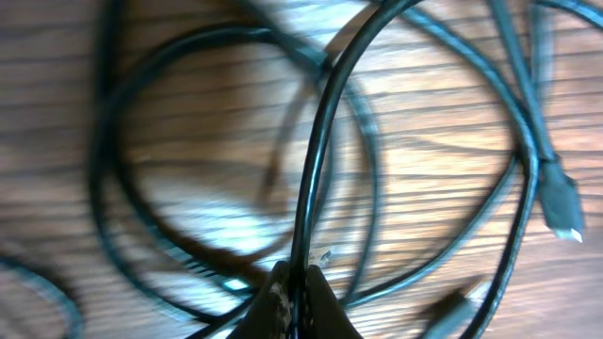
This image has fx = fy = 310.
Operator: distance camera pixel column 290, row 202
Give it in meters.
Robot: about 0.107 meters
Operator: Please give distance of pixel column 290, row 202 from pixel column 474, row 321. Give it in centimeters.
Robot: about 12.9 centimeters
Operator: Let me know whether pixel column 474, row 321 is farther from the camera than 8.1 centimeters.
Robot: yes
